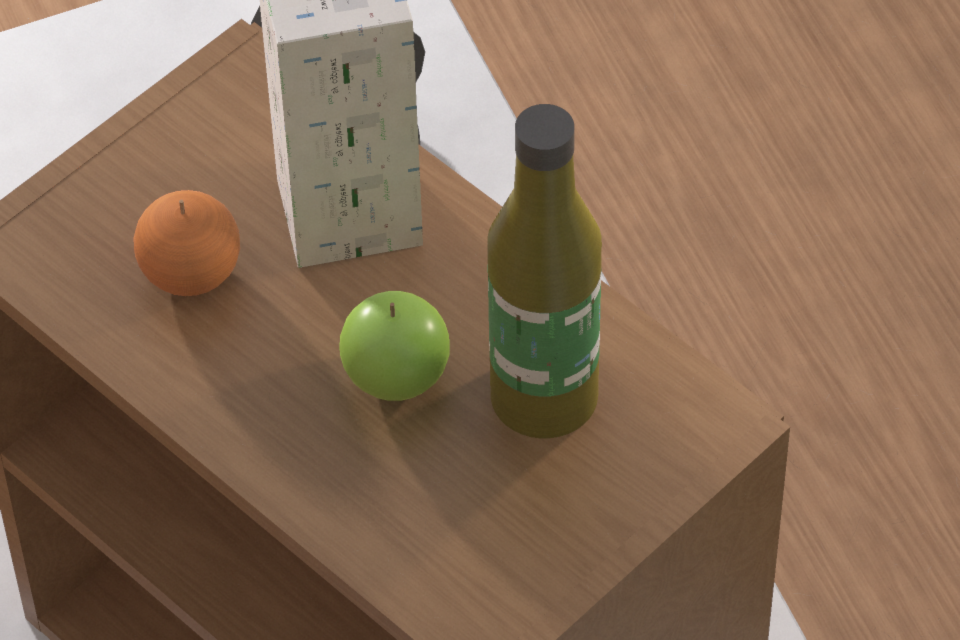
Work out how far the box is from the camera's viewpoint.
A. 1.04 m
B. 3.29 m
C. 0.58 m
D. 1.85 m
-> D. 1.85 m
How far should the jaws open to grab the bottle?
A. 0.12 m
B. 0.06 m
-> B. 0.06 m
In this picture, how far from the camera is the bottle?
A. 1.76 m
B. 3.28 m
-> A. 1.76 m
